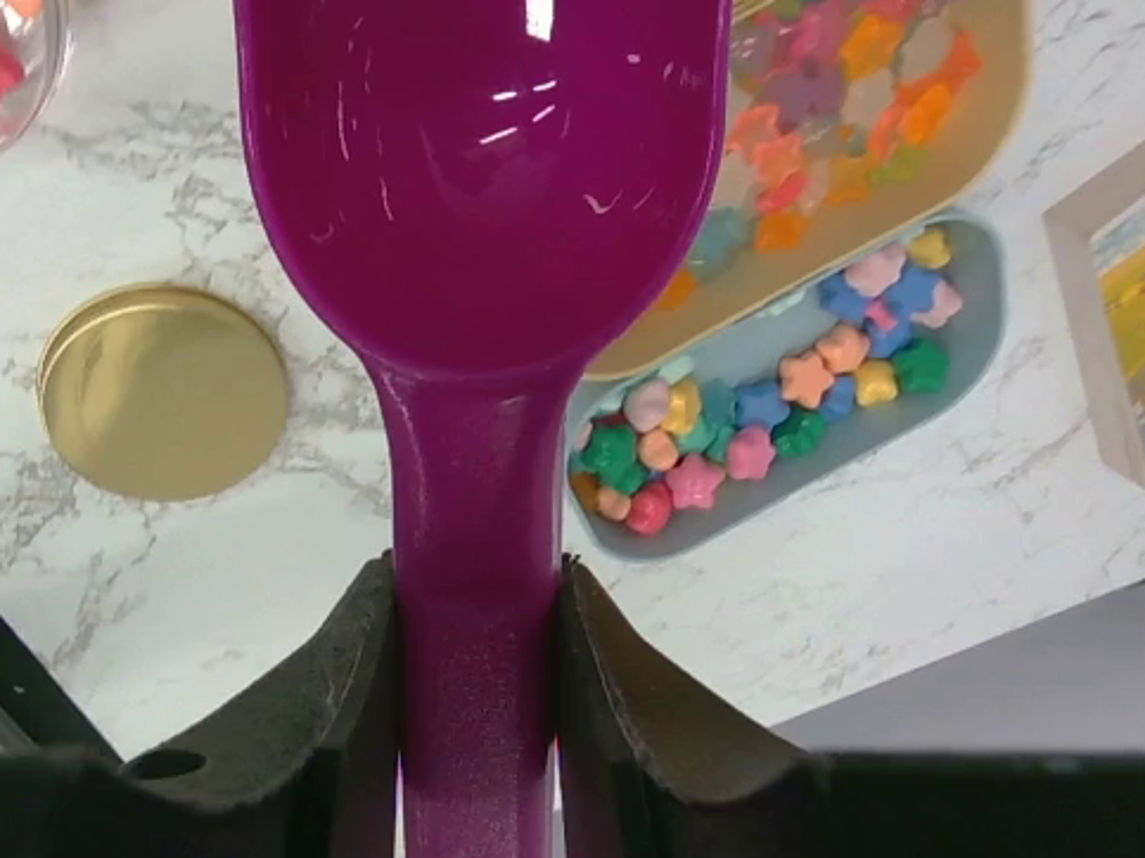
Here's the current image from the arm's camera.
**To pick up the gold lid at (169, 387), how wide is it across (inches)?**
3.2 in

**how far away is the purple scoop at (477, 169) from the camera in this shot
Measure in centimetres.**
11.0 cm

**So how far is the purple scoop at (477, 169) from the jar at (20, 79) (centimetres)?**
20.2 cm

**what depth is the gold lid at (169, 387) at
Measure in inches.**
12.6 in

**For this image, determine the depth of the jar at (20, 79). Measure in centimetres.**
25.1 cm

